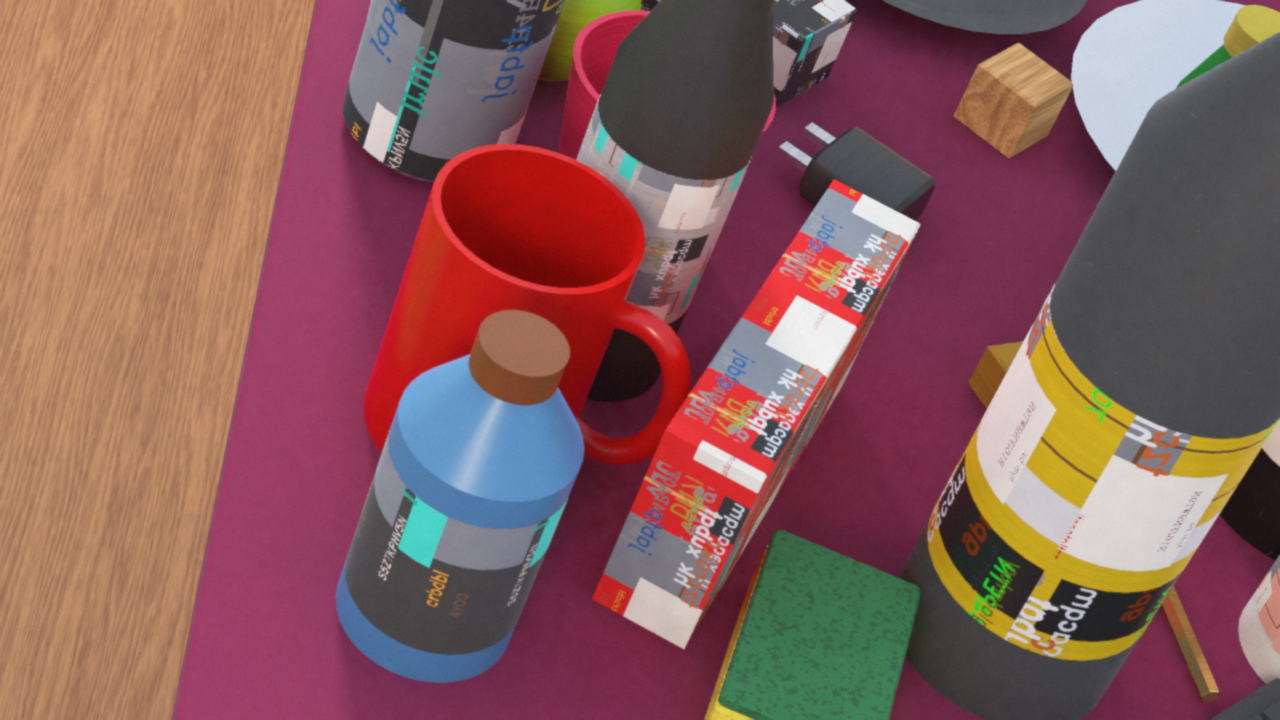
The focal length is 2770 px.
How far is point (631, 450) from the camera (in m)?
1.002
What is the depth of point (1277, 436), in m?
1.098
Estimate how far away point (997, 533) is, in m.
0.965
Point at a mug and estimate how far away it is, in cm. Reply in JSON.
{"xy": [536, 242], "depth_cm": 102.4}
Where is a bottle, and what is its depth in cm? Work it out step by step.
Position in the image: (463, 505)
Edges: (379, 460), (554, 529)
Apparent span = √((554 − 379)² + (529 − 460)²) = 188 px
True span ≈ 6.1 cm
Distance = focal length × true span ÷ apparent span = 2770 × 6.1 ÷ 188 = 89.9 cm
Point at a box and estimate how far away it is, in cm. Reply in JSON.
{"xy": [753, 414], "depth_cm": 95.3}
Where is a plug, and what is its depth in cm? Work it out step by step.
Position in the image: (860, 170)
Edges: (785, 159), (933, 180)
Apparent span = √((933 − 785)² + (180 − 159)²) = 149 px
True span ≈ 6.4 cm
Distance = focal length × true span ÷ apparent span = 2770 × 6.4 ÷ 149 = 119.0 cm
